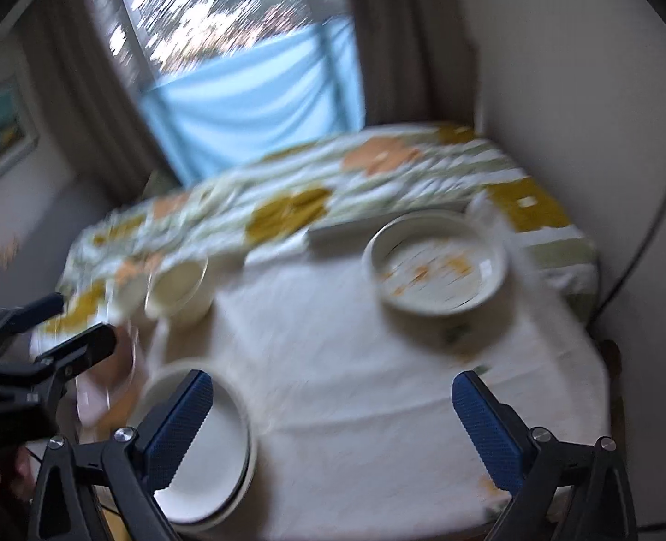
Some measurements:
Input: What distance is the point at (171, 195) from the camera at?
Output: 48.5 in from the camera.
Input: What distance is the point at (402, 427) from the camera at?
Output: 9.1 in from the camera.
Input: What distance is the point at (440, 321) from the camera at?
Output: 11.9 in from the camera.
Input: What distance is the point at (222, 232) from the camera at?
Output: 34.7 in from the camera.
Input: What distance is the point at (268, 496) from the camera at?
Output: 8.0 in from the camera.
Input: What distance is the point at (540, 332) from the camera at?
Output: 9.8 in from the camera.
